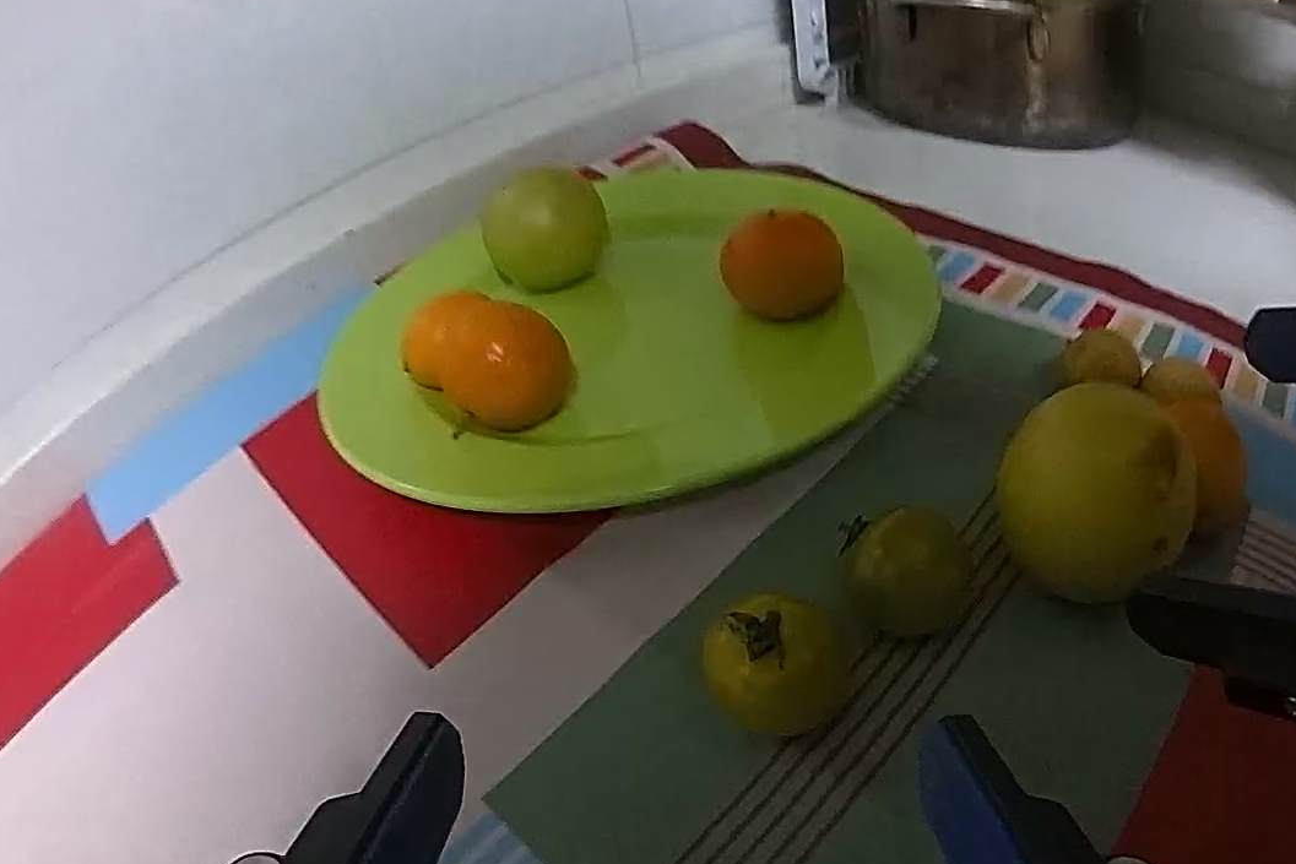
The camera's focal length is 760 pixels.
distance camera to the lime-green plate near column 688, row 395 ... 0.230 m
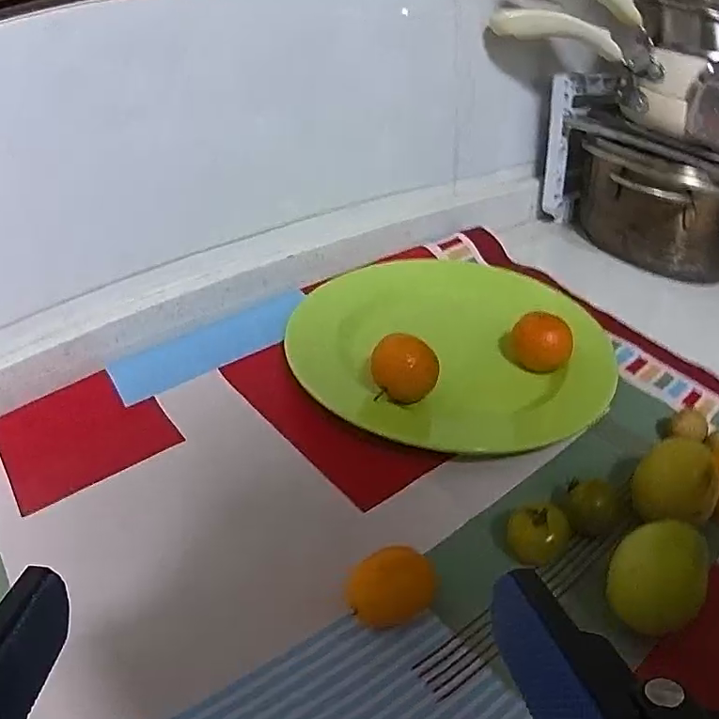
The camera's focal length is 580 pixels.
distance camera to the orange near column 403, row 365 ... 0.316 m
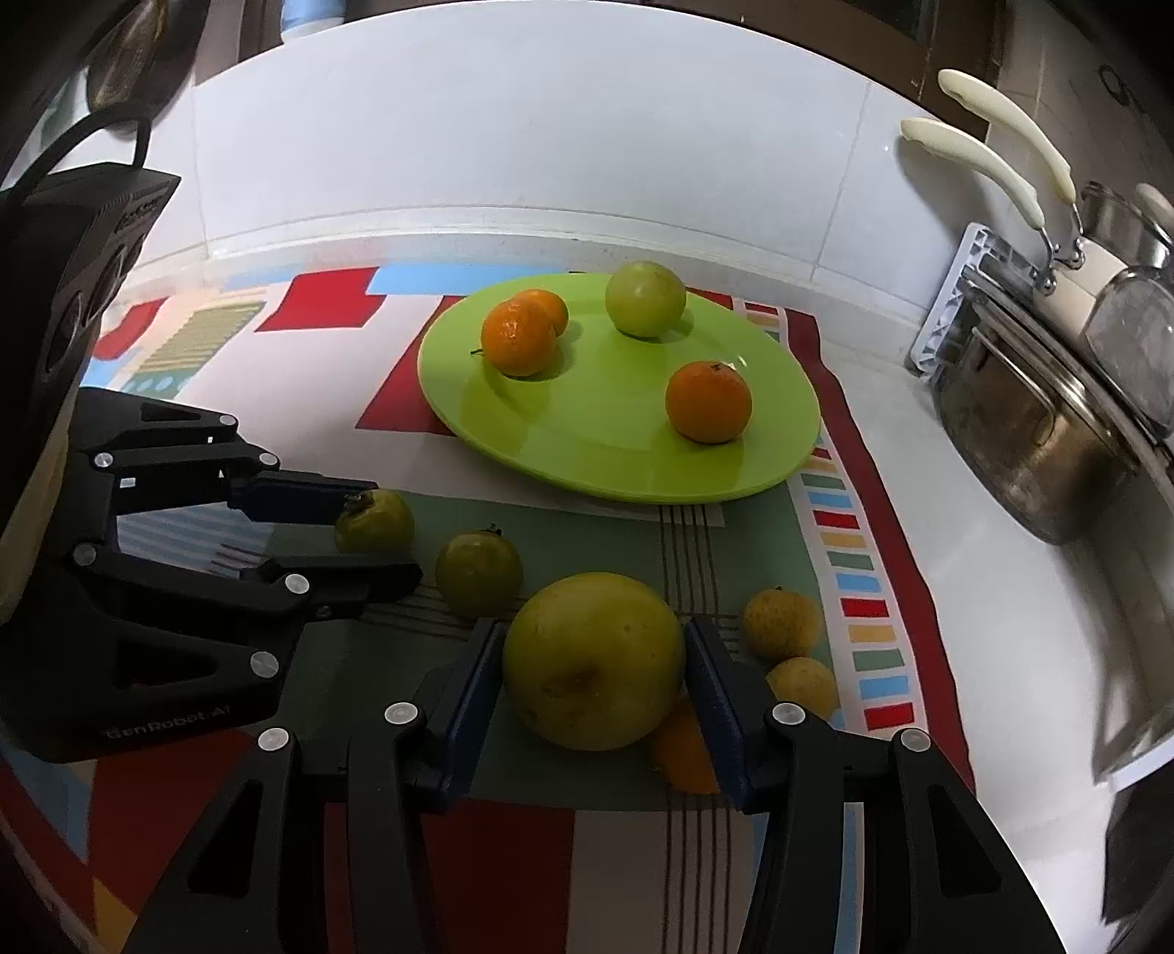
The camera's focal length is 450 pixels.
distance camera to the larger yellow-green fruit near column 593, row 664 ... 0.093 m
